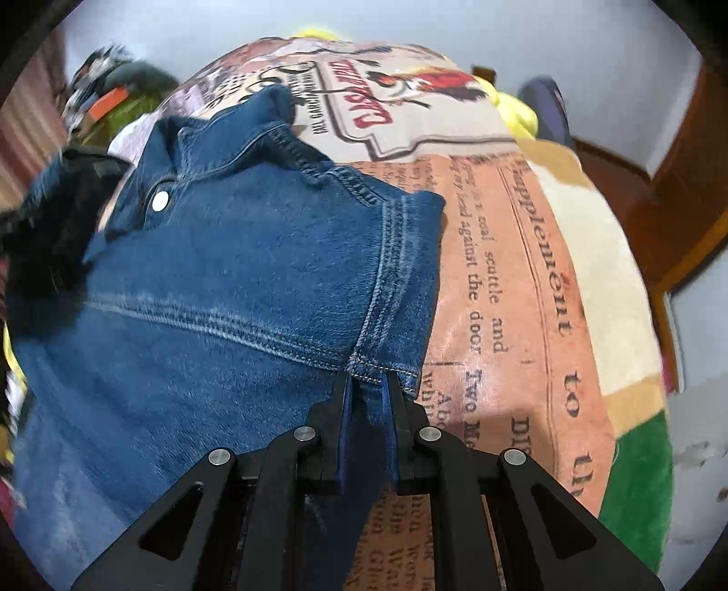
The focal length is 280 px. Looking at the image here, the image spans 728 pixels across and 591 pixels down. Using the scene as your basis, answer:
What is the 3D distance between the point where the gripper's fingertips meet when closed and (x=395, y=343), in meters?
0.02

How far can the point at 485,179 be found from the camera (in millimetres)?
181

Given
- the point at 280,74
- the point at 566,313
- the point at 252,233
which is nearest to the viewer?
the point at 566,313

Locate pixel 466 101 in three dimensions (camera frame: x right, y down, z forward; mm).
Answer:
(117, -243, 248)

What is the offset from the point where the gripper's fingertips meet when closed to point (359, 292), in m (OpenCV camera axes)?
(-0.005, -0.043, 0.000)

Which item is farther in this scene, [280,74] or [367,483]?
[280,74]

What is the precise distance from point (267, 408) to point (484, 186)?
197mm

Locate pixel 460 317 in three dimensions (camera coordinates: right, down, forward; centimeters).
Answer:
(4.7, 0.5, 13.6)

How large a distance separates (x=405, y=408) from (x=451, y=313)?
0.210 feet

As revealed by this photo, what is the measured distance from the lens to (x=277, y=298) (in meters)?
0.13

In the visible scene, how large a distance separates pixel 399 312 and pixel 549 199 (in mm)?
158

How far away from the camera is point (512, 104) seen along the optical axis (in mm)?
264

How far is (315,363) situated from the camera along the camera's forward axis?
0.12 meters

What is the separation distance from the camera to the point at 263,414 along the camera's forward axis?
109 mm

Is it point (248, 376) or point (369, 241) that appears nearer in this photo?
point (248, 376)

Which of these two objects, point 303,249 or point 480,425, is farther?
point 303,249

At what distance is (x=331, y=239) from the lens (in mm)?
153

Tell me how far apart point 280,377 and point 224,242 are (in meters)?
0.10

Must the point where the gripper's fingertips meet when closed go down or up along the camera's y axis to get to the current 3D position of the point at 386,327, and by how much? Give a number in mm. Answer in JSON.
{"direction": "up", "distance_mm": 27}

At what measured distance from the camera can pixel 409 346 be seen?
0.420 feet

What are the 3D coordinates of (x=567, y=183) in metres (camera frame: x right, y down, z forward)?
(0.178, -0.110, 0.184)

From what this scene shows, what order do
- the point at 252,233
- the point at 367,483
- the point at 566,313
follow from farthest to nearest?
the point at 252,233 > the point at 566,313 > the point at 367,483

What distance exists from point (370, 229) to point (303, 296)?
0.05 meters

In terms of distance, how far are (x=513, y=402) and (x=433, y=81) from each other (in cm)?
39.1

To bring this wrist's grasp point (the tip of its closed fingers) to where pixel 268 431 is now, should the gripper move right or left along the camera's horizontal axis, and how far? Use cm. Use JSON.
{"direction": "left", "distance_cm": 4.3}

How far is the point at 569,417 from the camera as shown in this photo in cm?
10.2

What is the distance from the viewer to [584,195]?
179 mm
